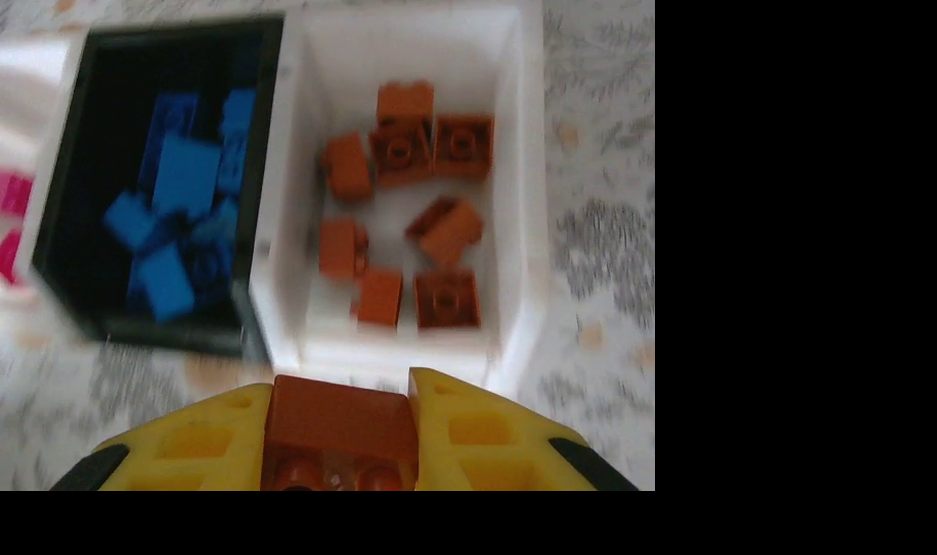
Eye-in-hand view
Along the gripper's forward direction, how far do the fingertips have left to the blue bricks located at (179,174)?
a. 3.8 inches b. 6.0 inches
b.
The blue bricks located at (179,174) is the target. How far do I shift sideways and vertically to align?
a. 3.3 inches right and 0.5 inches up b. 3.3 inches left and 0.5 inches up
b.
